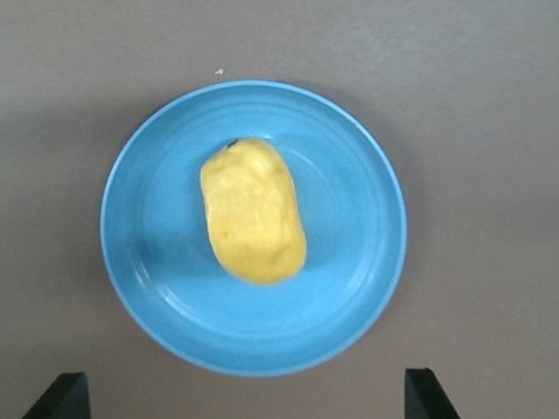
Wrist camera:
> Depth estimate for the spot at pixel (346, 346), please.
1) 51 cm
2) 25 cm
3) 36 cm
3) 36 cm
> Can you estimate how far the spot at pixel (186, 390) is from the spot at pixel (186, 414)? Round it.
2 cm
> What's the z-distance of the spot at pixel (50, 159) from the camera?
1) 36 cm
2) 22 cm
1) 36 cm
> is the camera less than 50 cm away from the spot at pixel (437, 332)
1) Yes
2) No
1) Yes
